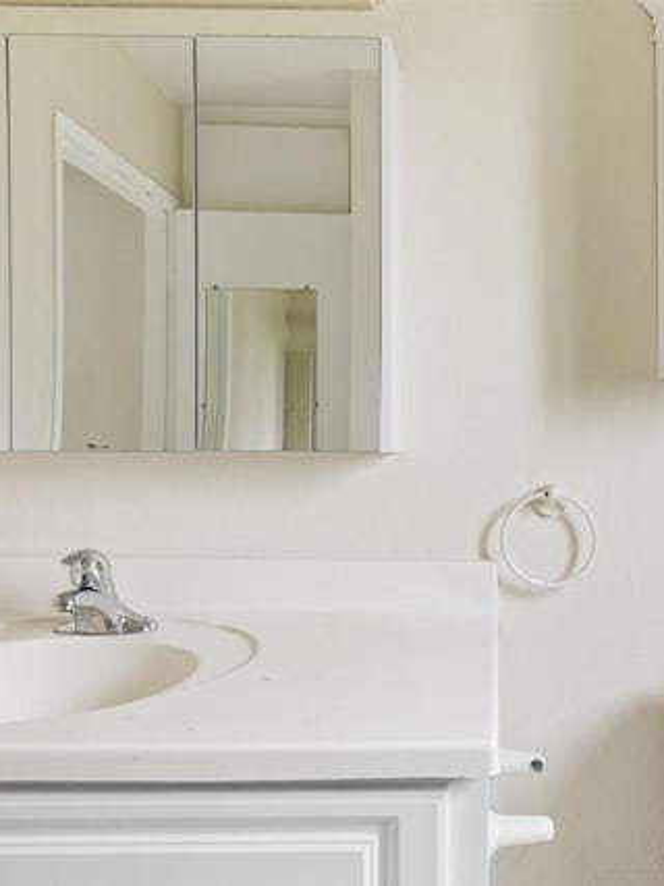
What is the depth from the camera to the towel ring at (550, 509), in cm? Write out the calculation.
Edges: (545, 484), (545, 591)
Real size across the view ~ 15.5 cm
Size in pixels = 591 - 484 = 107 px
Focal length ~ 950 px
Depth = focal length * real size / size in pixels = 950 * 15.5 / 107 = 137.6 cm
